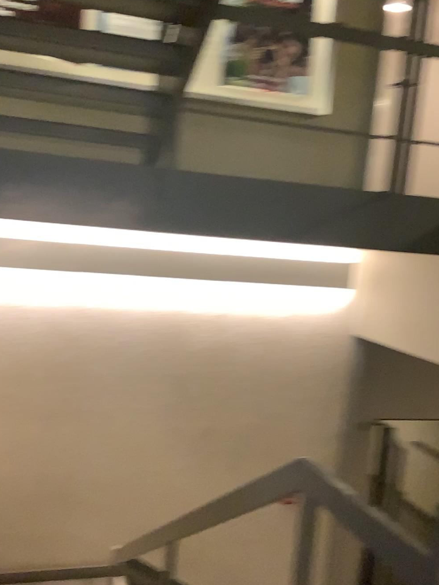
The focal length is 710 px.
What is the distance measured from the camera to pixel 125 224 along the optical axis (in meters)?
3.93

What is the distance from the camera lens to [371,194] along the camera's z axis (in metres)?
4.36

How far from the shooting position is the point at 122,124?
3688 millimetres

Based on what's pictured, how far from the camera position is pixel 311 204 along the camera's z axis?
422 centimetres

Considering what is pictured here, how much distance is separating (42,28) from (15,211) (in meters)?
1.03

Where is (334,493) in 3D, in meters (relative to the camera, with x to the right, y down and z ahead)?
(0.29, 0.51, 1.78)

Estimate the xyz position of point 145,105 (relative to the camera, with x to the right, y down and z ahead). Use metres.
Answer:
(-0.37, -0.94, 3.60)

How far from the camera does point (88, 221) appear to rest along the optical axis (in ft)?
12.7

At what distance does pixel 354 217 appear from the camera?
14.1ft

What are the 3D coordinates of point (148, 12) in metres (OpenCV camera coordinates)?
(-0.30, -1.17, 3.00)

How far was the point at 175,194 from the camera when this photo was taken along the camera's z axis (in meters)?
3.97

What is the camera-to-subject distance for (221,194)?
405 centimetres

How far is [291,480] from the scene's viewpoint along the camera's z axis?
2003 mm
